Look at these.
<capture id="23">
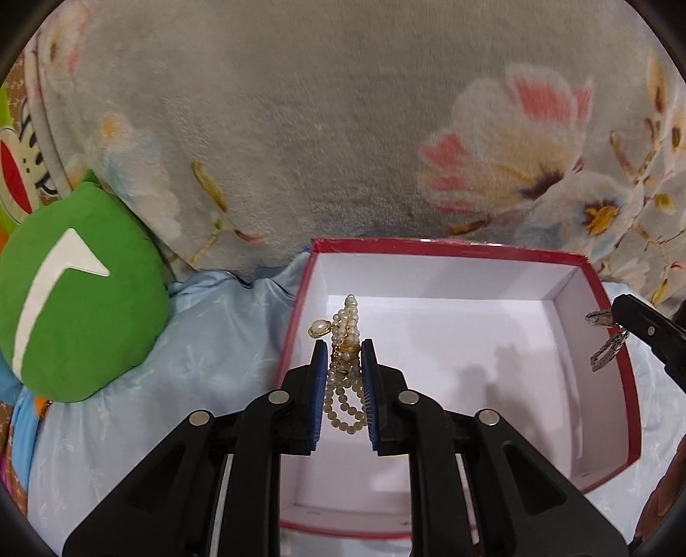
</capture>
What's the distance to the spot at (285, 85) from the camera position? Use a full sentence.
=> The camera depth at the spot at (285, 85) is 6.7 inches.
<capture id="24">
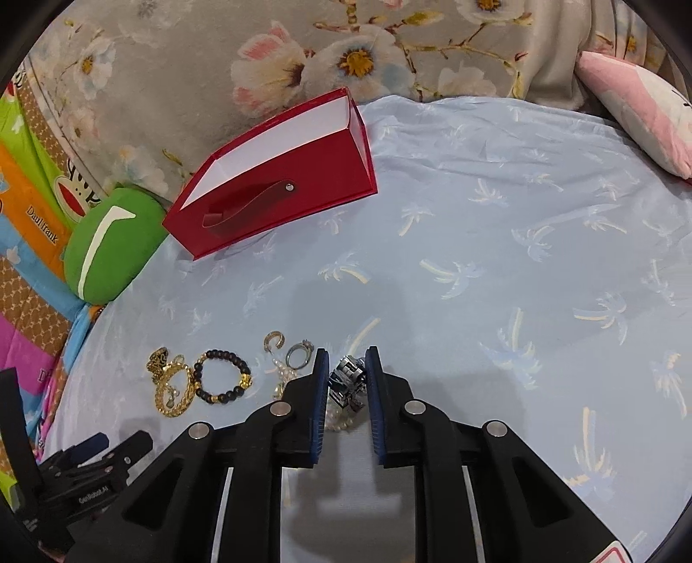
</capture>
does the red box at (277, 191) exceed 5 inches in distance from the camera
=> Yes.
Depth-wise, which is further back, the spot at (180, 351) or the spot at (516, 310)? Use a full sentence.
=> Between the spot at (180, 351) and the spot at (516, 310), the object deeper in the scene is the spot at (180, 351).
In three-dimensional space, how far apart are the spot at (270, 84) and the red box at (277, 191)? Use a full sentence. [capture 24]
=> The real-world distance between the spot at (270, 84) and the red box at (277, 191) is approximately 12.2 inches.
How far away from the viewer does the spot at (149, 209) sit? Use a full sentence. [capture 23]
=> The camera depth at the spot at (149, 209) is 10.3 inches.
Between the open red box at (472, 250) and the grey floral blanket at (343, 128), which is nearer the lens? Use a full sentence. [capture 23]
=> Out of the grey floral blanket at (343, 128) and the open red box at (472, 250), closest to the camera is the grey floral blanket.
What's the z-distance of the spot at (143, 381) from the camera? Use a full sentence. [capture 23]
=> The camera's distance to the spot at (143, 381) comes out to 9.5 inches.
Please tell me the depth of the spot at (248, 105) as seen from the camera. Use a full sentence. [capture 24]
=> In camera coordinates, the spot at (248, 105) has a depth of 17.2 inches.
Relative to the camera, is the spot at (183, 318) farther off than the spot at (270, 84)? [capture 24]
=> No.
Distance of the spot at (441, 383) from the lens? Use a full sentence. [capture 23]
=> The range from the camera to the spot at (441, 383) is 9.4 inches.
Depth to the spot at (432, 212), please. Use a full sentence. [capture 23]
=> The spot at (432, 212) is at a depth of 10.5 inches.
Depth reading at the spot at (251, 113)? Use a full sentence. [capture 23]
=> Measured from the camera, the spot at (251, 113) is 7.4 inches away.
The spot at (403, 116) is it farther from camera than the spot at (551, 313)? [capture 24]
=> Yes.
